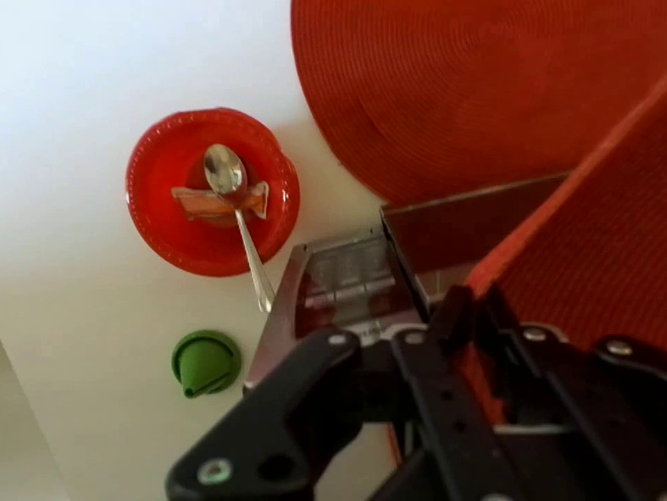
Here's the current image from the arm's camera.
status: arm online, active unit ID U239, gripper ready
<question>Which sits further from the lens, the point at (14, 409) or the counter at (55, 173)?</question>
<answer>The point at (14, 409)</answer>
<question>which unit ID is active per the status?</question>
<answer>The active unit ID is U239.</answer>
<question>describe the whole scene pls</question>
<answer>The camera looks down at a white surface with a red bowl on it, holding a spoon and a small wrapped packet. A small green funnel-shaped object sits below the bowl, and a shiny metallic box-like object is near the middle. The black gripper has hold of a red-orange woven mat on the right, and another round mat lies at the top.</answer>
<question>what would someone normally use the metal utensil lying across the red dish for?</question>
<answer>Eating or stirring food</answer>
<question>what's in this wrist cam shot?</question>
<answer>A black gripper is holding a red-orange woven mat over a white surface, with another mat, a red bowl with a spoon, a green funnel-shaped item and a metallic box-like object nearby.</answer>
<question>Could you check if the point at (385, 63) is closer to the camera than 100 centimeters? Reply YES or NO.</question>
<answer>YES</answer>
